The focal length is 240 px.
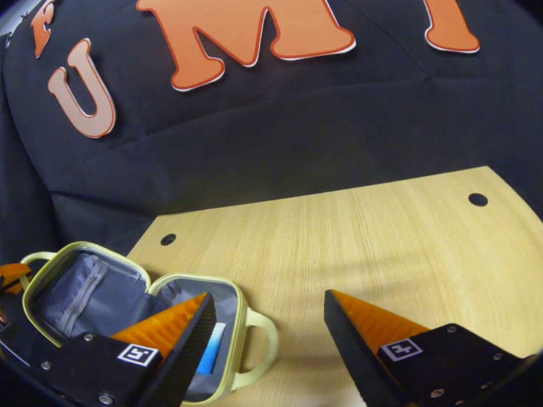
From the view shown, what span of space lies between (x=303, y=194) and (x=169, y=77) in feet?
1.400

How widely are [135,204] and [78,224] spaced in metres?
0.252

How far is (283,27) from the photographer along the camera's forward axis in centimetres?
27.9

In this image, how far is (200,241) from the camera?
0.551 meters

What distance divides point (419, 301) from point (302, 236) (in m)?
0.275

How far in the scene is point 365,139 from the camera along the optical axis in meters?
0.432

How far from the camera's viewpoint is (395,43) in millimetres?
270

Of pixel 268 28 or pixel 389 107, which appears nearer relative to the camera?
pixel 268 28

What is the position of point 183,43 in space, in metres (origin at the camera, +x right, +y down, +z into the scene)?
(-0.156, -0.329, 0.304)

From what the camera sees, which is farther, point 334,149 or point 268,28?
point 334,149

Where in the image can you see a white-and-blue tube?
(212,357)

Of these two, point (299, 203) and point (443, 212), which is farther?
point (299, 203)

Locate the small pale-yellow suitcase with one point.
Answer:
(51, 268)

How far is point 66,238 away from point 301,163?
0.827 meters

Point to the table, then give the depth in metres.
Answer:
(377, 246), 0.396 metres

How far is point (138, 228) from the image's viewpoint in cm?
69.9

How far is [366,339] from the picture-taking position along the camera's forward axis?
84mm

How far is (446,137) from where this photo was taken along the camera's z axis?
1.294ft

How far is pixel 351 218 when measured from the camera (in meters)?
0.476

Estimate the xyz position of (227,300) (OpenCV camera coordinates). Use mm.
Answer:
(-75, 190, 365)
